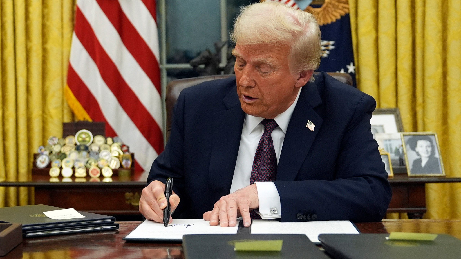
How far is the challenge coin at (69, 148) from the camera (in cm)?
286.7
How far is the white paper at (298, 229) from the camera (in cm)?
117.9
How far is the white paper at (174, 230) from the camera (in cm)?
114.6
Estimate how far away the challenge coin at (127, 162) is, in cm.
283.6
